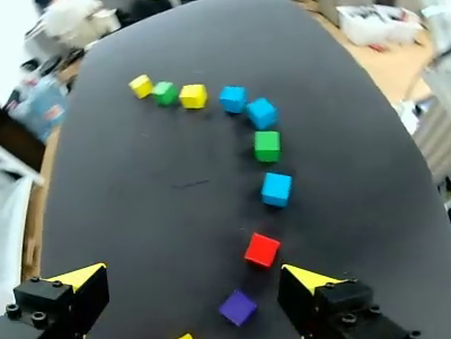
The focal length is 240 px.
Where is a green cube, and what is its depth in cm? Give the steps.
Pixel: (267, 148)
Edges: (267, 131), (267, 162)
Apparent span = 162 − 131 = 31 px
Real span ≈ 4.1 cm
Distance = focal length × real span / apparent span = 240 × 4.1 / 31 = 31.7 cm
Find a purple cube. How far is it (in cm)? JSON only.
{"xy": [238, 306], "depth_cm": 22.4}
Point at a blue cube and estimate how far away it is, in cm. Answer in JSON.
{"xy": [277, 184], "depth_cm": 27.0}
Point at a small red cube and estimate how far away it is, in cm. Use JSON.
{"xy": [263, 249], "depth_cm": 24.4}
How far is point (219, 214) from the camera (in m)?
0.308
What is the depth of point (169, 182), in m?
0.352
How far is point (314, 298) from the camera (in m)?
0.072
